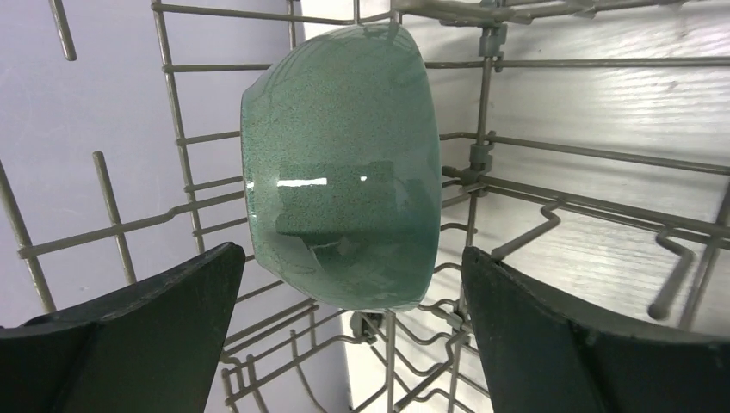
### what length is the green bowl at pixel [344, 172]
around 11.2 cm

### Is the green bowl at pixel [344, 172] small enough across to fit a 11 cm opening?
yes

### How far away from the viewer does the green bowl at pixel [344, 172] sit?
around 12.9 cm

